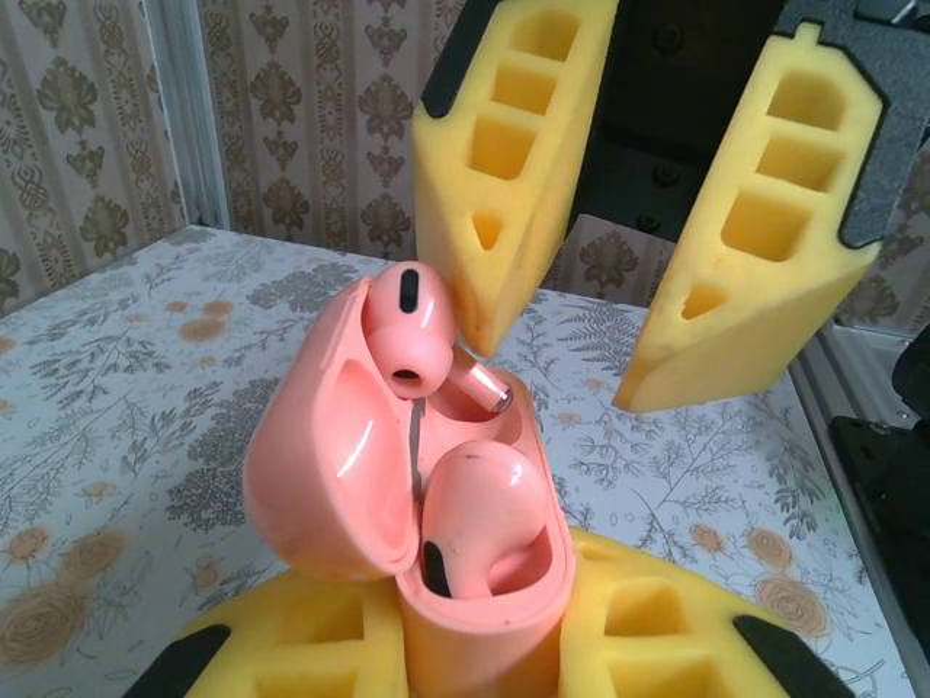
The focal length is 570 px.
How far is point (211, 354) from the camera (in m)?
0.484
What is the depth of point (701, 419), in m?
0.459
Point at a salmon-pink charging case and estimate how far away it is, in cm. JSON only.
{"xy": [327, 480], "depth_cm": 5.5}
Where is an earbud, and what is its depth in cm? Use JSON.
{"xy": [486, 493], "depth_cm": 6.4}
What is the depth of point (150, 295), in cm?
56.1
